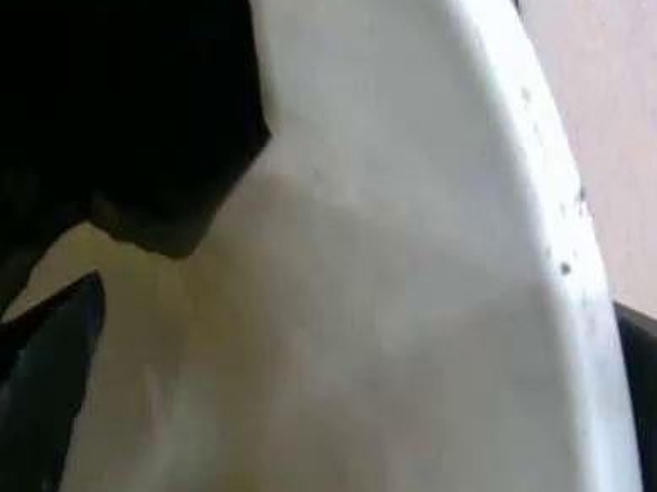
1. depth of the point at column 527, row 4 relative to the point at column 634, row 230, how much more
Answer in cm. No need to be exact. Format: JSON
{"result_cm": 7}
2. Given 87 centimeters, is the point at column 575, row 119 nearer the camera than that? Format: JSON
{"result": true}
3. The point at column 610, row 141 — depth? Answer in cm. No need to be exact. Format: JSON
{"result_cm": 34}
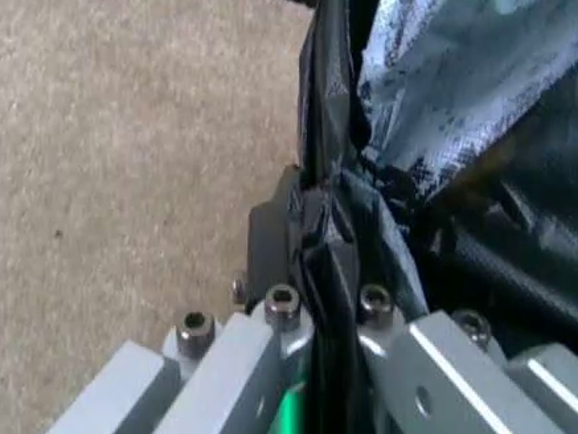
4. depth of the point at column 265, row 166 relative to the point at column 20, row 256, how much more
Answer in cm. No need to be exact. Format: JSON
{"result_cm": 9}
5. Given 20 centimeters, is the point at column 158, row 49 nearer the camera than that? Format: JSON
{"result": false}
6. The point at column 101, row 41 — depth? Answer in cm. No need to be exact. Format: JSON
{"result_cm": 36}
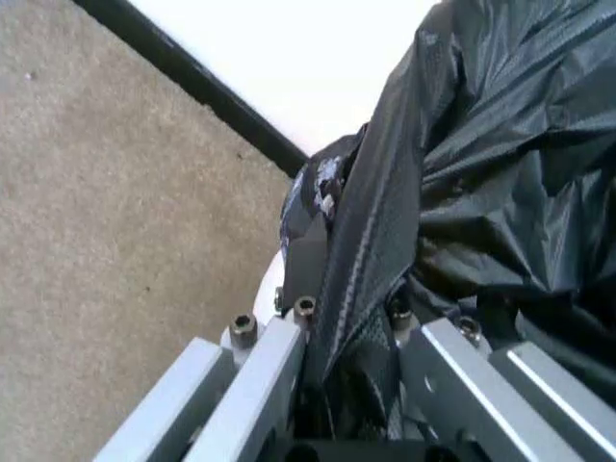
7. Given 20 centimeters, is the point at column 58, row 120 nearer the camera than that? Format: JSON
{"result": false}
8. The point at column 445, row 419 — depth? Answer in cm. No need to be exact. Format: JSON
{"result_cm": 8}
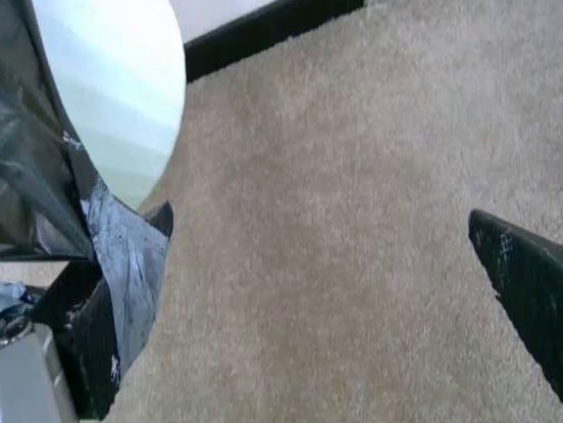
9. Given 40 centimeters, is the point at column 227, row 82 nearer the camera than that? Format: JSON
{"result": false}
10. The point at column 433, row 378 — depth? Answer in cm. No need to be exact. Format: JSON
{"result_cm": 31}
